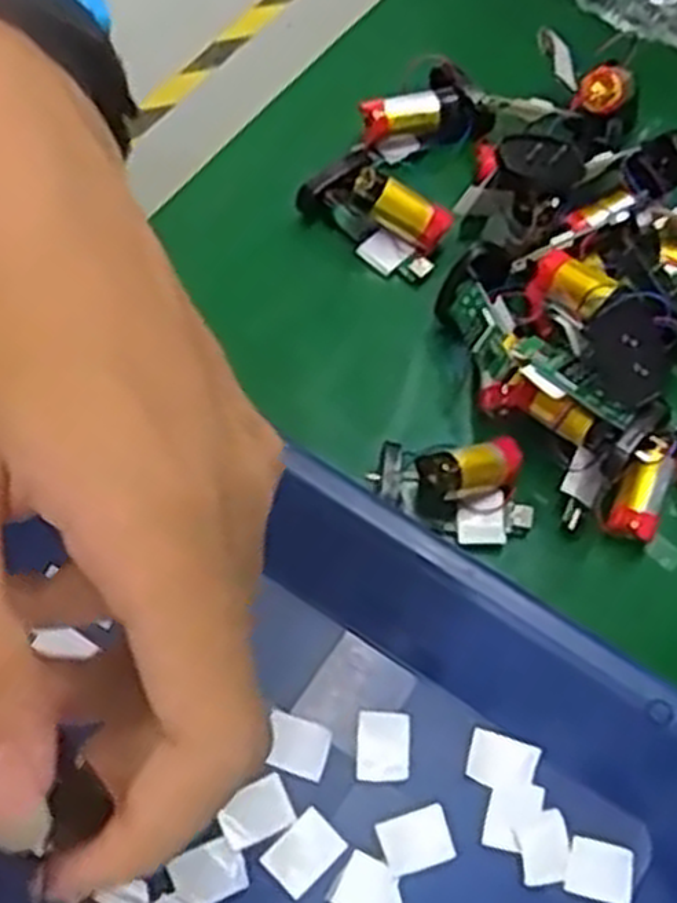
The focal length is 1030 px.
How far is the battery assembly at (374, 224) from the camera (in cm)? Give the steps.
Edge pixels: (308, 179), (433, 270)
True size: about 5.6 cm
Apparent size = sqrt((433 - 308)^2 + (270 - 179)^2) = 155 px
Distance = focal length * true size / apparent size = 1030 * 5.6 / 155 = 37.2 cm
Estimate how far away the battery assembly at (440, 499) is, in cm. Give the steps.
Edge pixels: (365, 477), (519, 471)
True size: about 4.9 cm
Apparent size = sqrt((519 - 365)^2 + (477 - 471)^2) = 154 px
Distance = focal length * true size / apparent size = 1030 * 4.9 / 154 = 32.8 cm
